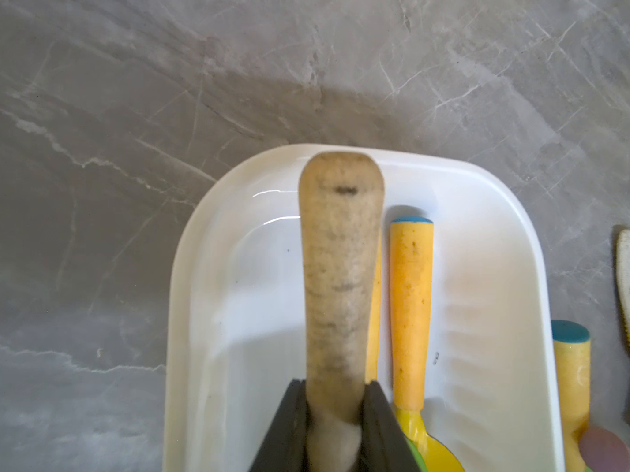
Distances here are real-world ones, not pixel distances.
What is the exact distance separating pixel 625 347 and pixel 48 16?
0.461 metres

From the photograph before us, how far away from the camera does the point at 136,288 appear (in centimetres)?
14.9

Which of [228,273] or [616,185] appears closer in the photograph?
[228,273]

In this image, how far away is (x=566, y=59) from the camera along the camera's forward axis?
0.265 m

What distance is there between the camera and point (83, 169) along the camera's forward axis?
0.147 meters

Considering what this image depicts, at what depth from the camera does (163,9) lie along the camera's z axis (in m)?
0.164

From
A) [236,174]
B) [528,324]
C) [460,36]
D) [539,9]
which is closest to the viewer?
[236,174]

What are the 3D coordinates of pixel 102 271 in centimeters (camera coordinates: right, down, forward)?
(-10.1, 1.6, 14.5)

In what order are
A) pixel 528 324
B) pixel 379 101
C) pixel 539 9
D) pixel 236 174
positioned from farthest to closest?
1. pixel 539 9
2. pixel 379 101
3. pixel 528 324
4. pixel 236 174

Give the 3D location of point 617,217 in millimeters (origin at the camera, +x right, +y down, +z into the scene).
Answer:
(284, -16, 263)

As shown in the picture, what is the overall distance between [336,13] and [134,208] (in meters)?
0.172

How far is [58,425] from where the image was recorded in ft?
0.446

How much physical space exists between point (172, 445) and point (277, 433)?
1.60 inches

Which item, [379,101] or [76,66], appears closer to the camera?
[76,66]

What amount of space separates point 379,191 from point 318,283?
2.5 centimetres

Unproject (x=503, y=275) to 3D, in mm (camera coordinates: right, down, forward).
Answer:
(98, 19, 150)

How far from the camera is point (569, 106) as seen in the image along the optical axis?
0.260 m

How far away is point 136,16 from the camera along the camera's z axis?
0.525 feet

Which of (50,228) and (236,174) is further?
(50,228)

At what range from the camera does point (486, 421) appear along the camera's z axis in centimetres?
16.2

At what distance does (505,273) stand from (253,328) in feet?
0.442

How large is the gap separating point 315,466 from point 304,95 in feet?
0.573

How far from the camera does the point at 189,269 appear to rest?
9.8 centimetres
